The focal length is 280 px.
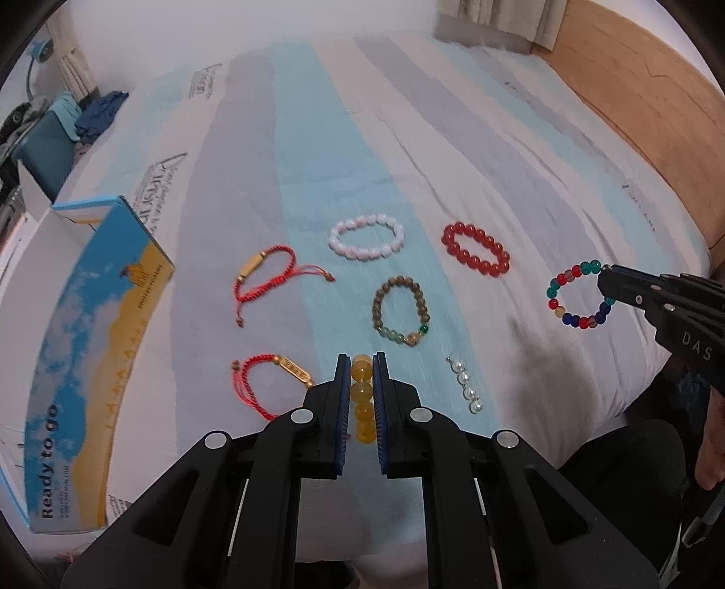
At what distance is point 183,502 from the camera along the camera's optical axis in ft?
0.15

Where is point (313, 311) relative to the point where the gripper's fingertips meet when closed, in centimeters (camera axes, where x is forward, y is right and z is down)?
(12.4, -4.2, -2.2)

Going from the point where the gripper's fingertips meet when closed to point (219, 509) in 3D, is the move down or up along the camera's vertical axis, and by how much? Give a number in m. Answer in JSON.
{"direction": "down", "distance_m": 0.018}

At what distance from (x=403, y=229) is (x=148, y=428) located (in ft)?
1.11

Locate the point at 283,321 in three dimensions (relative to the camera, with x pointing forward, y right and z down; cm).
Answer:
(24.8, -7.0, 2.1)

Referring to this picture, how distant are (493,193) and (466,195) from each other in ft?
0.16

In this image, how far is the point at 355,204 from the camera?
1.055 feet

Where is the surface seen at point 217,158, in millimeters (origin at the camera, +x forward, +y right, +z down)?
(384, -241, -236)

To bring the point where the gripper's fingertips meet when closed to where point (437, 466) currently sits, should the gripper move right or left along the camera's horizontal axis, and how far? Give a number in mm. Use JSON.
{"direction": "right", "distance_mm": 19}

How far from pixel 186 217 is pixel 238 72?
0.67 meters

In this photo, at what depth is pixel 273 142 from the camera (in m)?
0.40

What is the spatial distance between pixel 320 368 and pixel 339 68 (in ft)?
2.61

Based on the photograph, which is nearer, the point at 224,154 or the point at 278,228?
the point at 278,228

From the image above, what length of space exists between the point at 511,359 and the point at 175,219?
1.453ft

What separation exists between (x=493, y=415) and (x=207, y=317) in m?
0.29

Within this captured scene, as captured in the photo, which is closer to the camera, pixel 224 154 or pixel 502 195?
pixel 502 195

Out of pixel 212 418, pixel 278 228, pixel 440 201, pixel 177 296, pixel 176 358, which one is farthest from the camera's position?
pixel 440 201

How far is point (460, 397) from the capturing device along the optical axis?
0.23m

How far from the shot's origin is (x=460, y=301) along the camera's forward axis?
0.27 metres

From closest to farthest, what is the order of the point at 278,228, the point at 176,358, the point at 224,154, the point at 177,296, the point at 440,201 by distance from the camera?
the point at 176,358 < the point at 177,296 < the point at 278,228 < the point at 440,201 < the point at 224,154

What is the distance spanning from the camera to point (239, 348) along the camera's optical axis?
0.23 m

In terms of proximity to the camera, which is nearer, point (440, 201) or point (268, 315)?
point (268, 315)

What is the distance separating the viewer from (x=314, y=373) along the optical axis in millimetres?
229

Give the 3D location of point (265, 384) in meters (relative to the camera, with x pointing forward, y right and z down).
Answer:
(0.220, -0.080, 0.074)

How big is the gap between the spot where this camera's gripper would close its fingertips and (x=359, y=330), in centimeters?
11.9

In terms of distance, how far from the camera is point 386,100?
0.50m

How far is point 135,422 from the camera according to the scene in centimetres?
18.7
